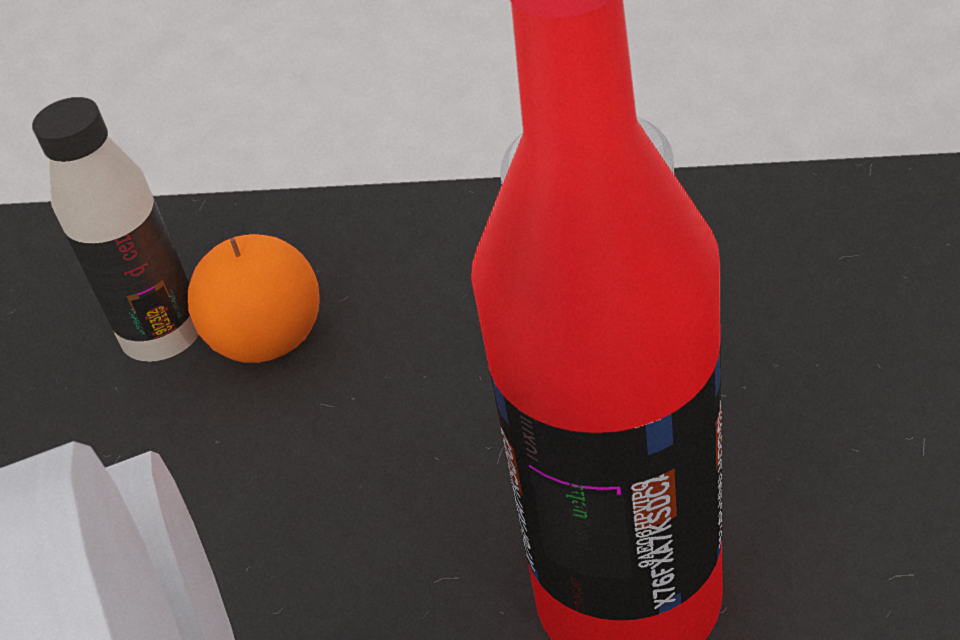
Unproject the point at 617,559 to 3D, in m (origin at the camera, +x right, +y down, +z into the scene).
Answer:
(0.047, 0.083, 0.451)

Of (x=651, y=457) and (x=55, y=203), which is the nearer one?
(x=651, y=457)

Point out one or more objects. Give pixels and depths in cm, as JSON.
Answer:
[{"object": "bottle", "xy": [115, 231], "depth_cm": 60.2}]

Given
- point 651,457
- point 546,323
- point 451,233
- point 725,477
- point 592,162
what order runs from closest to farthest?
point 592,162
point 546,323
point 651,457
point 725,477
point 451,233

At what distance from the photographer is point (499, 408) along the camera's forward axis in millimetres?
431

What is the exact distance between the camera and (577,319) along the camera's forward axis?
1.220 ft

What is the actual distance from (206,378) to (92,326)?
82 mm

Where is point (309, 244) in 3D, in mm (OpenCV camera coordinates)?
(-92, -41, 709)

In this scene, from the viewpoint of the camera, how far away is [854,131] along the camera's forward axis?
69.20 inches

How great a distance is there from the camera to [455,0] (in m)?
2.116

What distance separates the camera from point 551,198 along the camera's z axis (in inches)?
14.18

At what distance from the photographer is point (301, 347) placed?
2.151 ft

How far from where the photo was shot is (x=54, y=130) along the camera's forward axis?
574mm

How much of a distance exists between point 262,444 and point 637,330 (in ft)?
0.946

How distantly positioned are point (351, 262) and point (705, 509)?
297 mm

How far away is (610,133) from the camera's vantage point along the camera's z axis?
34.9 cm

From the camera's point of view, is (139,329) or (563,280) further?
(139,329)

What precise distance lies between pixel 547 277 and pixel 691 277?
43 millimetres
